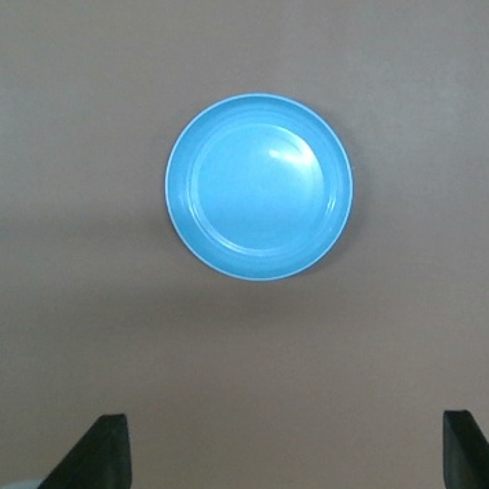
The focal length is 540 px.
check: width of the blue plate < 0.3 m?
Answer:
yes
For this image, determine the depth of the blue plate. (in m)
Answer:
0.580
